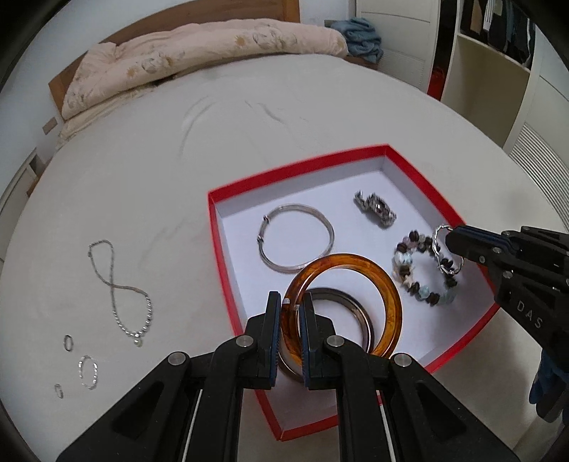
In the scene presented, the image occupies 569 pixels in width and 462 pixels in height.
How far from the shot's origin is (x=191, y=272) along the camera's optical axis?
18.1cm

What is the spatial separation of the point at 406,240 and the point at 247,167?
0.647 feet

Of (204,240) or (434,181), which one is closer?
(204,240)

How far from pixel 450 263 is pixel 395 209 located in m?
0.076

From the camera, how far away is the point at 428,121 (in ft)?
1.119

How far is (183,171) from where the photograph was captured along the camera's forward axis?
26.5cm

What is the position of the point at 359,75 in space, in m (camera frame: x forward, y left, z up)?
(0.540, -0.230, 0.551)

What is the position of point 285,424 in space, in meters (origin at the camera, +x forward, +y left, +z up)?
(0.110, 0.003, -0.123)

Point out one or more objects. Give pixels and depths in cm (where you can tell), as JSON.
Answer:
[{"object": "blue cloth", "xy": [363, 36]}, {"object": "rumpled cream duvet", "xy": [198, 53]}, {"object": "amber bangle", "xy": [383, 284]}, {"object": "red tray", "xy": [213, 220], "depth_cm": 17.6}, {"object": "dark bangle", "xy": [356, 309]}, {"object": "silver necklace", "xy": [112, 285]}]

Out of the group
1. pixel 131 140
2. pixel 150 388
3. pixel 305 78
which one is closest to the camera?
pixel 150 388

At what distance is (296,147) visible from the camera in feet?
0.901

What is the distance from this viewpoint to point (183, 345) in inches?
5.69

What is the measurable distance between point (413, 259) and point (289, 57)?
1.086m

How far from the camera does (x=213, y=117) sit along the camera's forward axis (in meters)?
0.364

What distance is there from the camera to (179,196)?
237mm

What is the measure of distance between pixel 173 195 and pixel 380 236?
0.777ft

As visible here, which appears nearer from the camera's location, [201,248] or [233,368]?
[233,368]

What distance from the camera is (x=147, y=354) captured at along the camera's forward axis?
0.138 m
